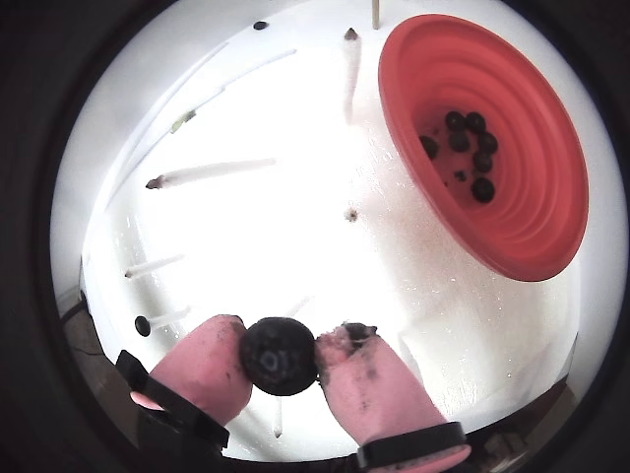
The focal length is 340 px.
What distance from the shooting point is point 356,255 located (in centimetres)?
19.2

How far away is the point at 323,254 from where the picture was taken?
19.3 cm

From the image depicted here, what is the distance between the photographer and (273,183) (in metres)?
0.194

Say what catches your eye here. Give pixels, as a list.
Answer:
- red cup [512,149]

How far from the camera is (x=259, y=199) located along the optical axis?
0.194 metres

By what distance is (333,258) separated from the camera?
0.193m

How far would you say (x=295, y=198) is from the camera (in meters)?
0.193

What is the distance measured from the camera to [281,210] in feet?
0.635

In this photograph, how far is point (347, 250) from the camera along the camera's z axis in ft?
0.632
